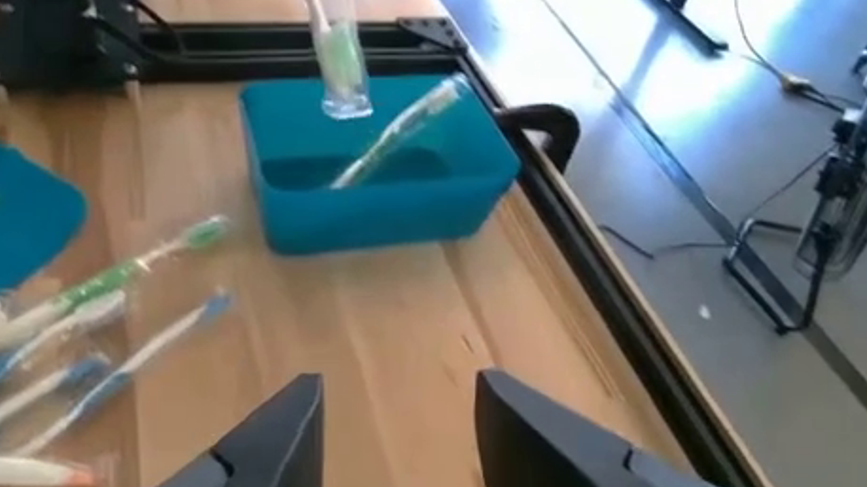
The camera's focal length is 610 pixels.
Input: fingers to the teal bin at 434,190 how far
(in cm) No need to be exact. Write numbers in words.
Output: thirty-two centimetres
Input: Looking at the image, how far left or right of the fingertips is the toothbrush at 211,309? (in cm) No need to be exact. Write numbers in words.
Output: left ten centimetres
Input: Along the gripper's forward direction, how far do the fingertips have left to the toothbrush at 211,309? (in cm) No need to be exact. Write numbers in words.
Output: twenty-six centimetres
